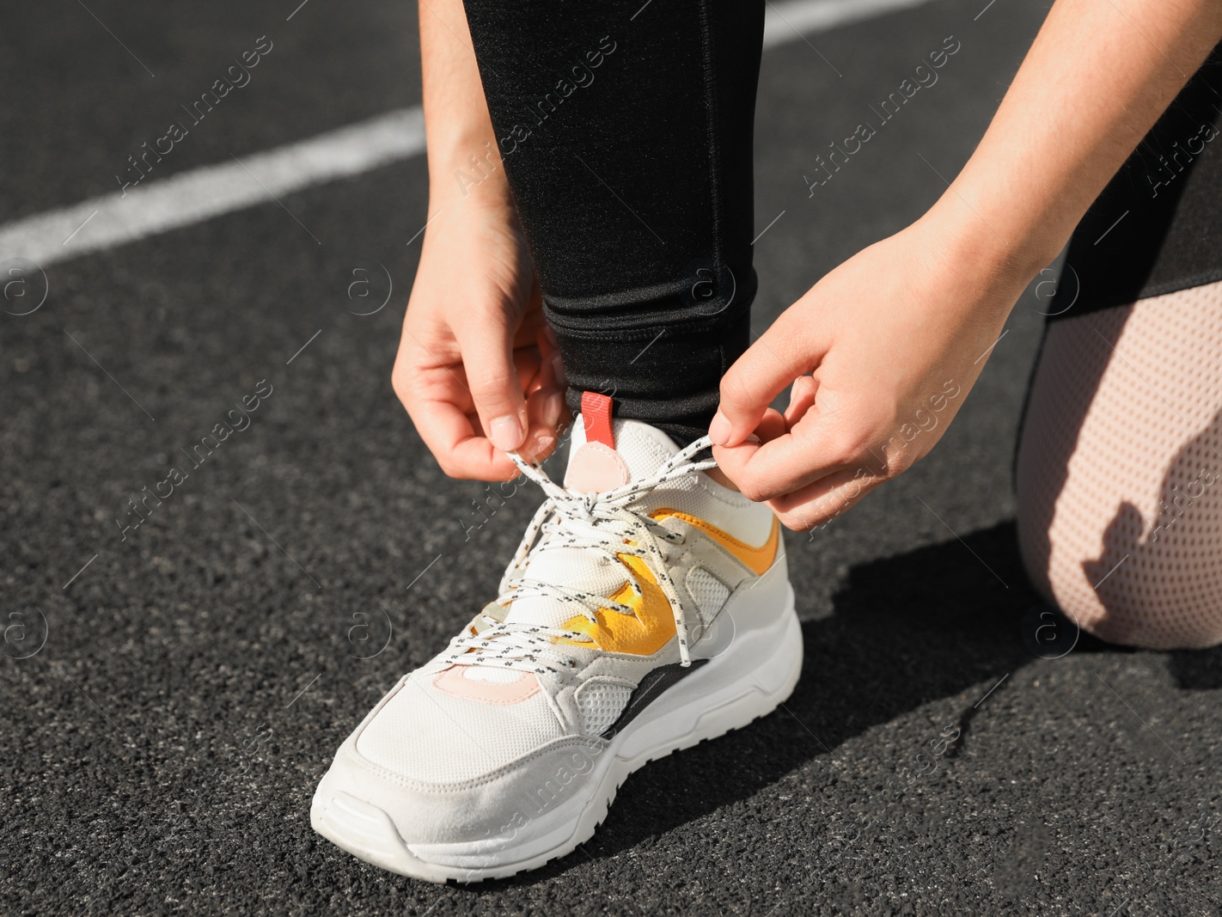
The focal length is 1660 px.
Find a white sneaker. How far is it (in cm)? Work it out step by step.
Position in the image: (575, 669)
Endpoints: (373, 862), (744, 499)
Span in the image = √((744 − 373)² + (862 − 499)²) = 519 px
True span ≈ 20.9 cm
Distance = focal length × true span / span in the image = 1660 × 20.9 / 519 = 66.8 cm
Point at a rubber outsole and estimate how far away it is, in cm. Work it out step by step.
Position in the image: (600, 795)
Endpoints: (360, 857), (797, 675)
Span in the image = √((797 − 360)² + (857 − 675)²) = 473 px
True span ≈ 19.1 cm
Distance = focal length × true span / span in the image = 1660 × 19.1 / 473 = 67.0 cm
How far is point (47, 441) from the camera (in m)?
0.94
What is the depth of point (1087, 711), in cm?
72.7
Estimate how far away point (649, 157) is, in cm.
63.5
